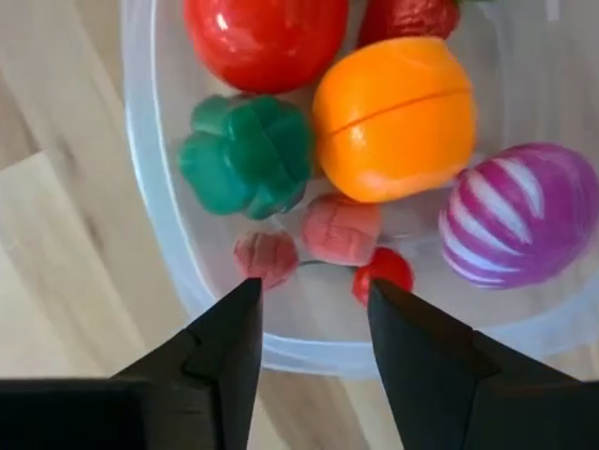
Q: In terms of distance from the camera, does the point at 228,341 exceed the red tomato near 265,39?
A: no
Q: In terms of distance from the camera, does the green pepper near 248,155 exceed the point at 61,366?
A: no
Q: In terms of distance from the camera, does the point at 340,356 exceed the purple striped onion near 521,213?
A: yes
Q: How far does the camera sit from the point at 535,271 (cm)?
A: 13.2 cm
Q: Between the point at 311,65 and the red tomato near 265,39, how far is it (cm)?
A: 1.8 cm
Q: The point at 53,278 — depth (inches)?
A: 7.7 in
